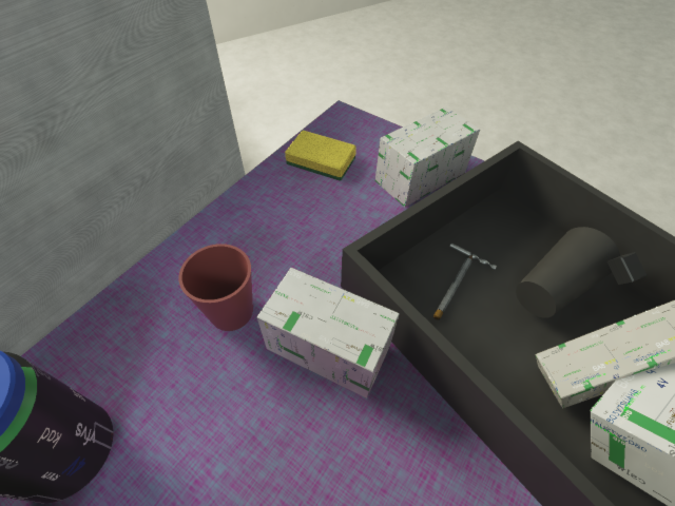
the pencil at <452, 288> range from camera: 46.9cm
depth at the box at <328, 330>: 36.5cm
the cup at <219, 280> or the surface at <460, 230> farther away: The surface at <460, 230>
